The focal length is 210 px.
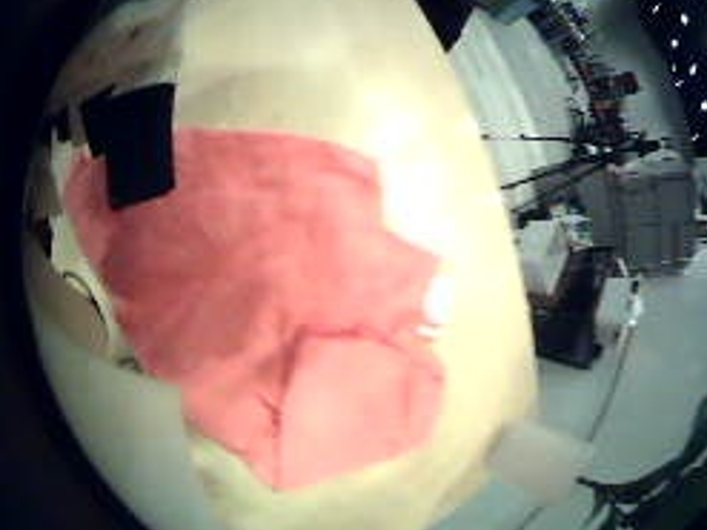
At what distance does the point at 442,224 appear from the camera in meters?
0.26

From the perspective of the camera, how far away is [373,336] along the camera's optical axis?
0.22 meters

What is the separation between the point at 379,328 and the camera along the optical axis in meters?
0.23

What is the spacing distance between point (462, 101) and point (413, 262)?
0.29m

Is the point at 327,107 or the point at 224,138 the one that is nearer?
the point at 224,138

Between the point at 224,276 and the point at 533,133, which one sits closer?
the point at 224,276

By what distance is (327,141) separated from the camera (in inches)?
7.79

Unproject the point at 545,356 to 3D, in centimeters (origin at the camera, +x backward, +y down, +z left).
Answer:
(-97.1, 64.8, -116.5)

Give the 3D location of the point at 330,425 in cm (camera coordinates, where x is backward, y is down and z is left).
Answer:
(-20.8, 17.2, 3.3)

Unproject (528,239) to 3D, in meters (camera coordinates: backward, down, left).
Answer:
(-1.041, -0.136, -1.073)

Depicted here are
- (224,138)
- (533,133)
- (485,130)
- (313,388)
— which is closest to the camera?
(224,138)

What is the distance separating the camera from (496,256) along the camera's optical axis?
0.978 ft

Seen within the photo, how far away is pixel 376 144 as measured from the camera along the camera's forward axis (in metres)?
0.23

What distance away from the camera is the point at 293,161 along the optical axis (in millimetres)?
189

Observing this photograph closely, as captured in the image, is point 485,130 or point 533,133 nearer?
point 485,130

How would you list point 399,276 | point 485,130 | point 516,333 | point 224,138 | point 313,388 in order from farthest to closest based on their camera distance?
1. point 485,130
2. point 516,333
3. point 399,276
4. point 313,388
5. point 224,138

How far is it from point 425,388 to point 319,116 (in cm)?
34.3

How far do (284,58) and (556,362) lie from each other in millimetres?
1728

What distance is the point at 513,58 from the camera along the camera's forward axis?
1435 mm

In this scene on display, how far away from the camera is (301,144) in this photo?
0.620 ft

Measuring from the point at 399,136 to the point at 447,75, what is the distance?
18.3cm

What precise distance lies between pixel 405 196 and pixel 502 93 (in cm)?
231.2

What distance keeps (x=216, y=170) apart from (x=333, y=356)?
0.648 feet
